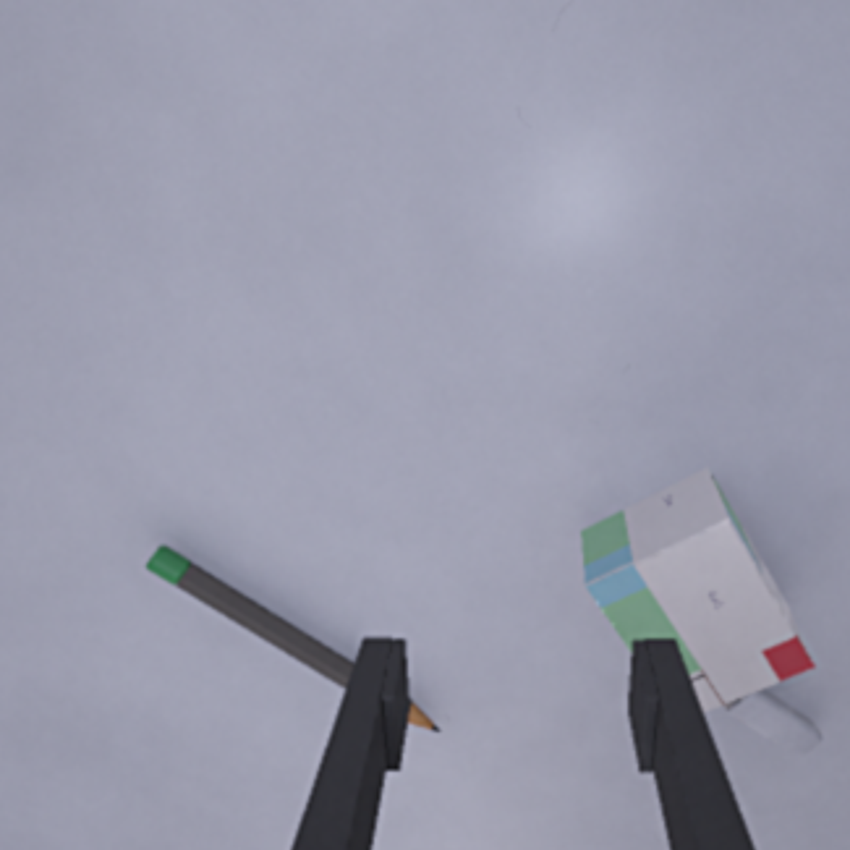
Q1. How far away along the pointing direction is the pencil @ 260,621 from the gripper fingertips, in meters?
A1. That'd be 0.123 meters.

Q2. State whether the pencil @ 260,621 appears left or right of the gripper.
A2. Should be left.

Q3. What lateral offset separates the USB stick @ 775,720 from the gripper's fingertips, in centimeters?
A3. 9.6 centimeters to the right or so.

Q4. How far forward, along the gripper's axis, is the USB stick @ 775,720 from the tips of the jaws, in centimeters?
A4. 11.7 centimeters from the fingertips.

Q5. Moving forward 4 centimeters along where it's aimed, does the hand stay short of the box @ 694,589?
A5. Yes

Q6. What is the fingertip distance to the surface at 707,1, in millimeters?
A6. Around 171 millimeters to the surface at 707,1.

